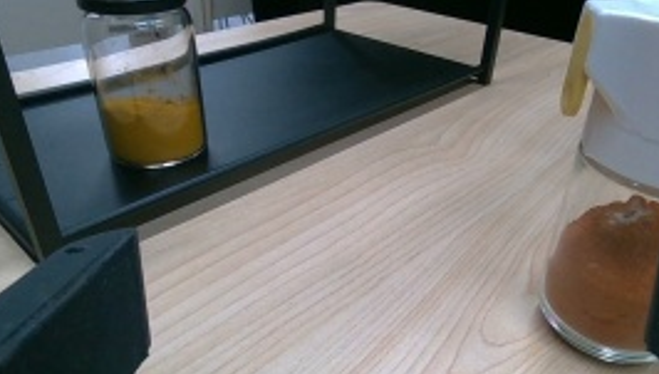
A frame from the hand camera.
### Farther one, the spot at pixel <528, 162> or the spot at pixel <102, 105>?
spot at pixel <528, 162>

### If I'm looking through this camera, how far away is the spot at pixel <182, 298>, in millimeters? Leave out the unit.
234

### How far is the spot at pixel <528, 162> located from the spot at pixel <454, 149>, in millimeters? Leave out the unit.
51

### How far is the spot at pixel <137, 149> from where the picture was taken, in millimeters? Leave out the unit.
325

### depth check: the spot at pixel <353, 350> beyond the spot at pixel <454, 149>? Answer yes or no.
No

### Estimate the camera's range to the spot at pixel <229, 295>. Use millimeters. Leave out the unit.
235

